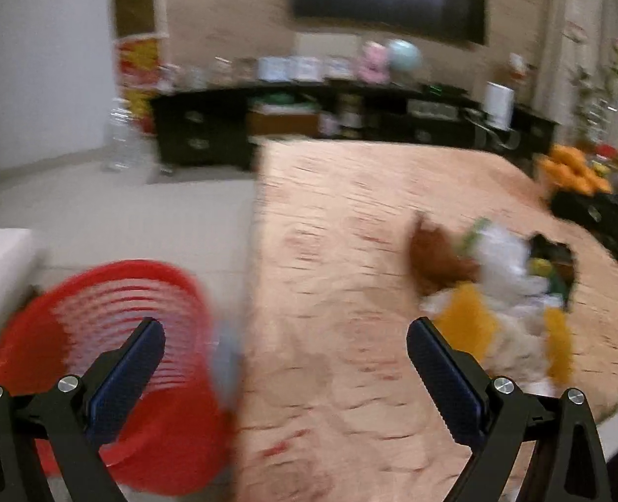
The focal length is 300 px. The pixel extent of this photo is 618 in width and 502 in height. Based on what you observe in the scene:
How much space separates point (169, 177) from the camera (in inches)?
56.77

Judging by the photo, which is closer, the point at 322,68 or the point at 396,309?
the point at 396,309

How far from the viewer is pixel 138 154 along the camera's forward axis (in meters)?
1.580

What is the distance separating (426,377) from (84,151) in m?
2.421

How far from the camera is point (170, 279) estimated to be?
237mm

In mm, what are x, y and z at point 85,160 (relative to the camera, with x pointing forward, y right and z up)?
(1703, -1615, 653)

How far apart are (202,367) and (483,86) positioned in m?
2.262

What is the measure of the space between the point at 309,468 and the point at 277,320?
0.144m

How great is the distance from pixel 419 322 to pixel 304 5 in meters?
1.710

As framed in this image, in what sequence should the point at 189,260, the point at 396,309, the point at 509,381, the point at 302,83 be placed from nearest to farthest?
the point at 509,381, the point at 396,309, the point at 189,260, the point at 302,83

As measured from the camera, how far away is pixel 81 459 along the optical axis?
1.44 inches

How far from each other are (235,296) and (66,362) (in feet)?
2.036

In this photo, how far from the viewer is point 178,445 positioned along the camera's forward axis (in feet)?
0.524

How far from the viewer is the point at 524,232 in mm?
420

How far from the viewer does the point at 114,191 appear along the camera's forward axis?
1330 millimetres

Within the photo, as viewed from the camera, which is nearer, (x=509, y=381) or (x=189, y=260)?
(x=509, y=381)

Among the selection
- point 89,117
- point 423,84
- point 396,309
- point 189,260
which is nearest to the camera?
point 396,309

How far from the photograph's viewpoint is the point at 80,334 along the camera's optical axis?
240 millimetres

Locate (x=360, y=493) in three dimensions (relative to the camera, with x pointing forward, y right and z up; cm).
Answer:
(15.9, 4.0, -16.8)

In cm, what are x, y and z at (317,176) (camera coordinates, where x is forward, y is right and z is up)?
(53.4, 1.6, 13.2)

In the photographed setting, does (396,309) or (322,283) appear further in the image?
(322,283)

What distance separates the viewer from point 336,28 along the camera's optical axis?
4.581 feet

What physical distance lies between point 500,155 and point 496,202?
1235mm
